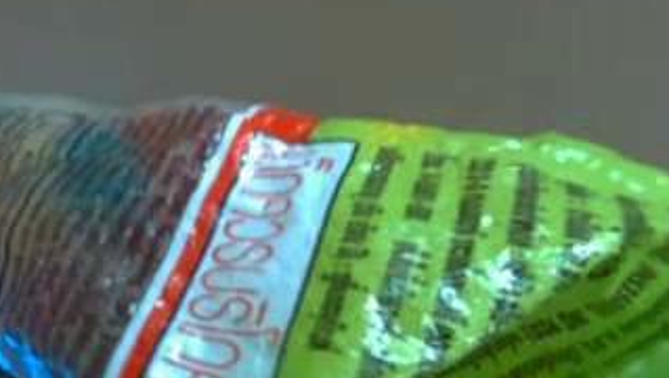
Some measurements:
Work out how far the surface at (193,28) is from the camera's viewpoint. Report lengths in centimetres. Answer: That's 23.1 centimetres.
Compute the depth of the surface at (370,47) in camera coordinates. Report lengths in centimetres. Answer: Around 23.6 centimetres.
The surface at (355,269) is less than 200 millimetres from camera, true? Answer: Yes.
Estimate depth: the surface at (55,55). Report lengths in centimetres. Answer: 23.4 centimetres from the camera.
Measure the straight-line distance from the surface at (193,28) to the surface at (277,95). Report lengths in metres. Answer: Around 0.037 metres.
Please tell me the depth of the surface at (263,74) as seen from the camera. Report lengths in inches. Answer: It's about 9.4 inches away.
